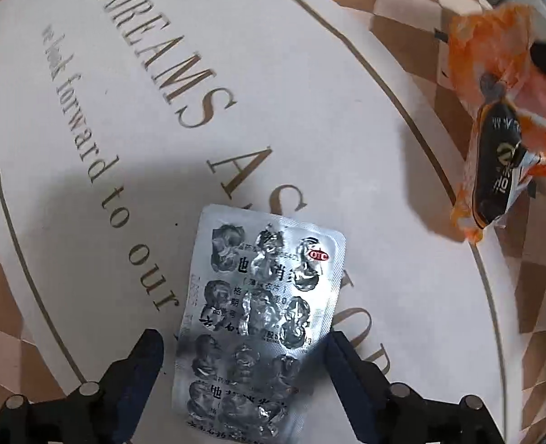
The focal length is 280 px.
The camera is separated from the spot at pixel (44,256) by 0.124 metres.
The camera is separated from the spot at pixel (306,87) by 0.139 metres.
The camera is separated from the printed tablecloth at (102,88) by 0.140 metres.
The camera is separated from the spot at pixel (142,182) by 0.131 metres.
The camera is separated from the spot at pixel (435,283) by 0.125 metres.
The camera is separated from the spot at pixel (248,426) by 0.109 metres.
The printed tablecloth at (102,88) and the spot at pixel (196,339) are 0.161 metres apart.
